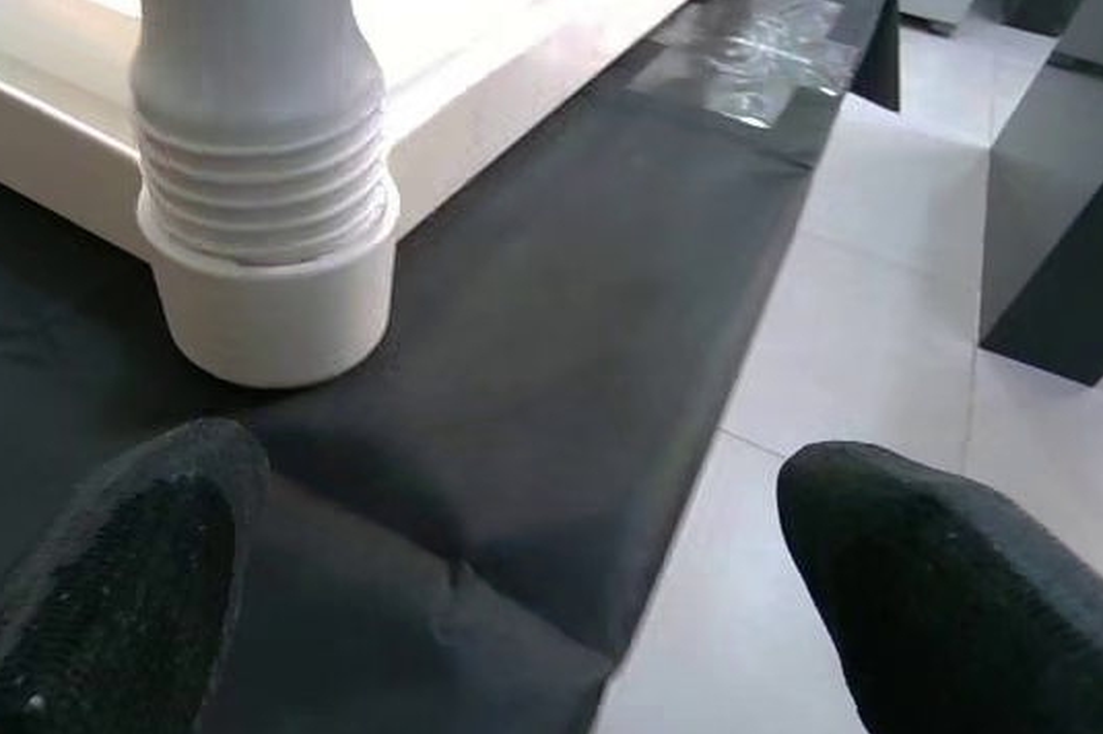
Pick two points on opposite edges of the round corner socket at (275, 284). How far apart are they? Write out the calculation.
Actual span ≈ 4.9 cm
Edge pixels: (160, 292), (390, 278)
Span in pixels = sqrt((390 - 160)^2 + (292 - 278)^2) = 230 px
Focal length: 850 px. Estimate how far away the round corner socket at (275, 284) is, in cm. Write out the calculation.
Distance from the camera = focal length * actual span / span in pixels = 850 * 4.9 / 230 = 18.1 cm
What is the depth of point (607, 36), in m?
0.31
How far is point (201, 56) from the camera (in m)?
0.14
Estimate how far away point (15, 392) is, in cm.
17.8
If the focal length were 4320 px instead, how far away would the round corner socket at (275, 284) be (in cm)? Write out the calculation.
Distance from the camera = focal length * actual span / span in pixels = 4320 * 4.9 / 230 = 92.0 cm
